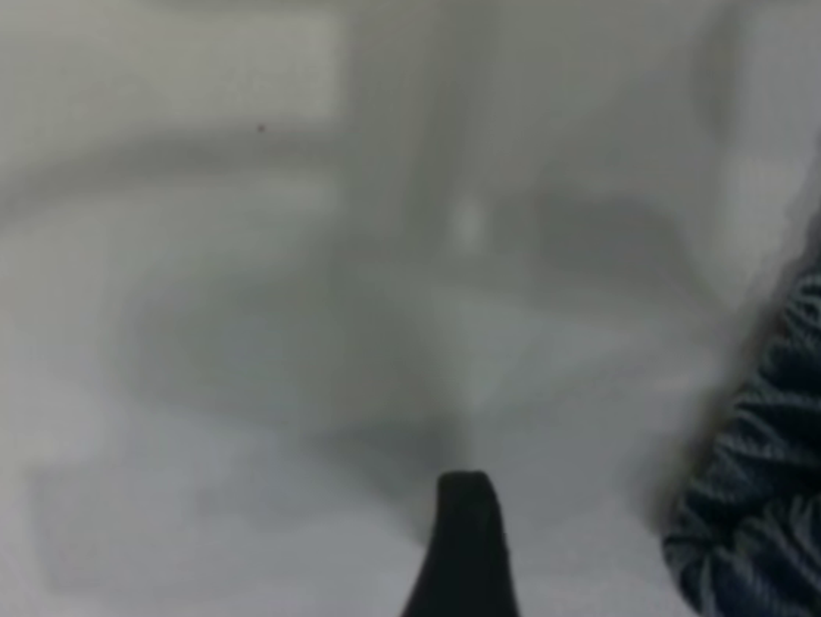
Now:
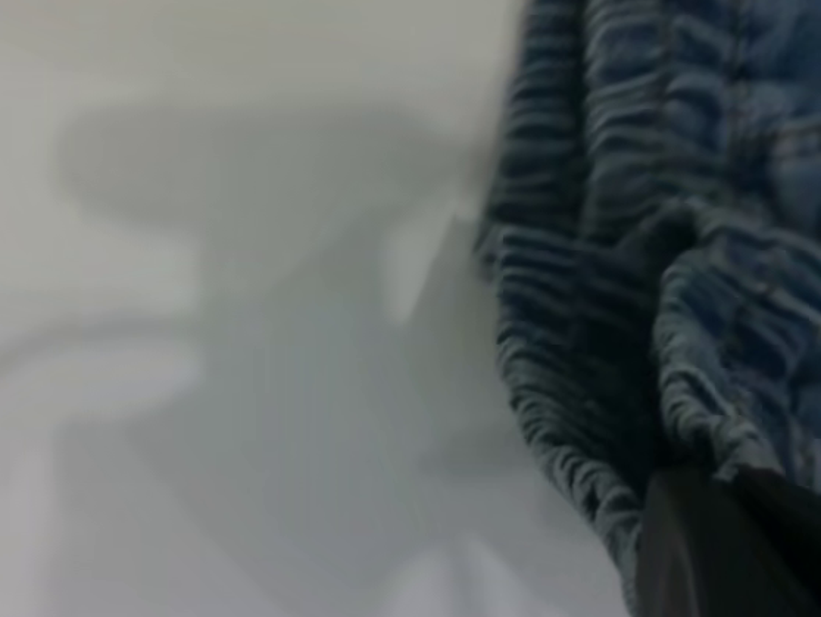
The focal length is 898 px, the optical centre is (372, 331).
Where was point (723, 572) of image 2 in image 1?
on the gripper
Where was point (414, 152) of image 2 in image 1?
out of view
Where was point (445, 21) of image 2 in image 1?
out of view
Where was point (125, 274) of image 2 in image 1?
out of view
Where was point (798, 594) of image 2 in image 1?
on the gripper
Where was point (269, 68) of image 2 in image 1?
out of view
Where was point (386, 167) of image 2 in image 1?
out of view
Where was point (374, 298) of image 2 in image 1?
out of view
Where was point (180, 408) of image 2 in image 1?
out of view
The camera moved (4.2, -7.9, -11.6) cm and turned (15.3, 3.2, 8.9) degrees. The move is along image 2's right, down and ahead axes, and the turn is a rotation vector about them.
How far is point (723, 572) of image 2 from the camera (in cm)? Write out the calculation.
In image 1: it moves with the camera, so can't triangulate
Estimated depth ≈ 9.8 cm
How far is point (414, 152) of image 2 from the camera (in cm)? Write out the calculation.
In image 1: out of view, so can't triangulate
Estimated depth ≈ 33.2 cm
